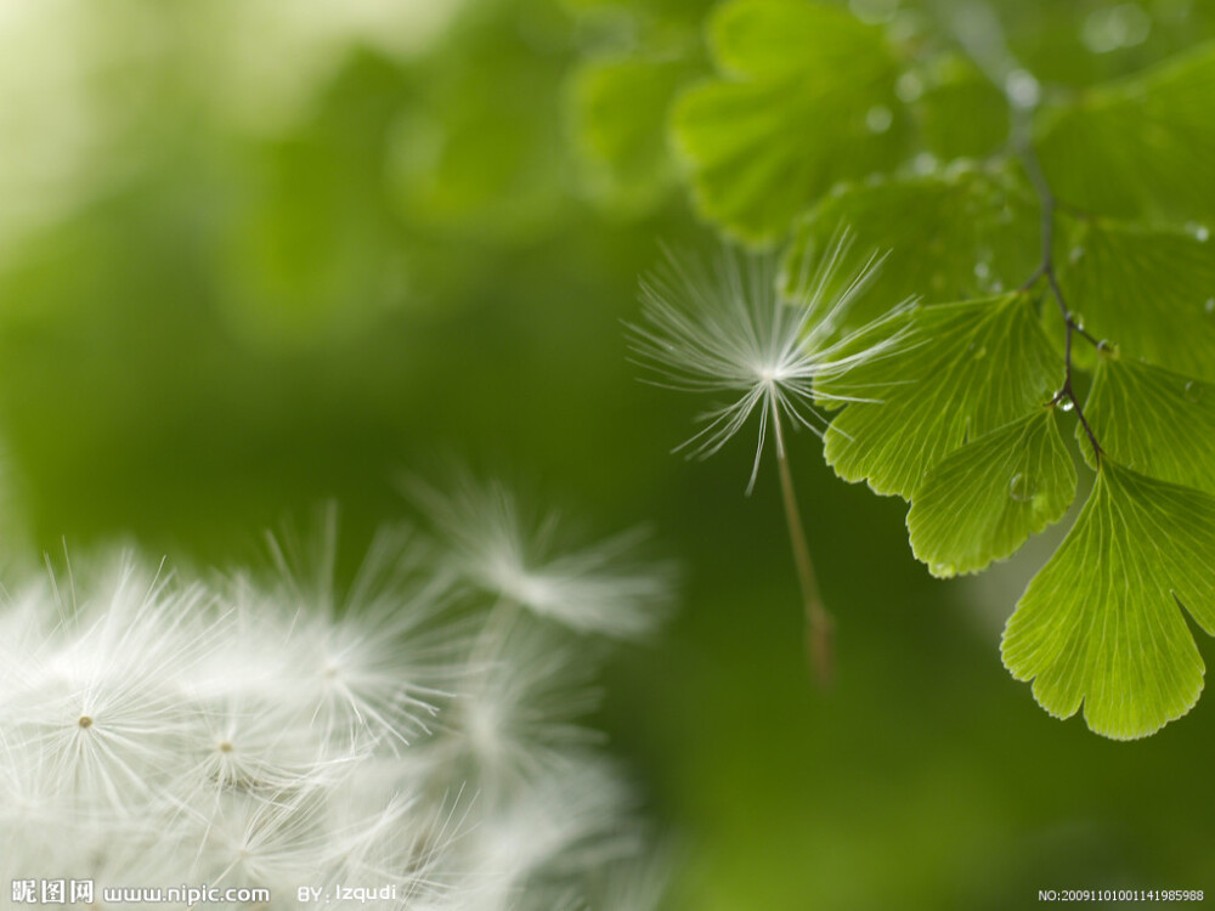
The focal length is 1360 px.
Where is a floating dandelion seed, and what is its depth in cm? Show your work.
Position in the image: (759, 366)
Opposite edges: (730, 253), (829, 675)
Span in the image = sqrt((829 - 730)^2 + (675 - 253)^2) = 433 px
Physical span: about 1.7 cm
Distance from the camera = focal length * physical span / span in the image = 1360 * 1.7 / 433 = 5.3 cm
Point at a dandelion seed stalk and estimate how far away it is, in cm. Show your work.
Position in the image: (803, 569)
Opposite edges: (774, 406), (825, 685)
Span in the image = sqrt((825 - 774)^2 + (685 - 406)^2) = 284 px
Physical span: about 1.2 cm
Distance from the camera = focal length * physical span / span in the image = 1360 * 1.2 / 284 = 5.7 cm
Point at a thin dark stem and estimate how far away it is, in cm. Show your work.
Position in the image: (1056, 288)
Opposite edges: (1027, 137), (1097, 460)
Span in the image = sqrt((1097 - 1027)^2 + (460 - 137)^2) = 330 px
Physical span: about 1.3 cm
Distance from the camera = focal length * physical span / span in the image = 1360 * 1.3 / 330 = 5.4 cm
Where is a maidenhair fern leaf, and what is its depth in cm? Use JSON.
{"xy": [930, 235], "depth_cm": 5.4}
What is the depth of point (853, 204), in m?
0.054
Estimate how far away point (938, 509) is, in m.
0.046
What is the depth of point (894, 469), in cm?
4.6
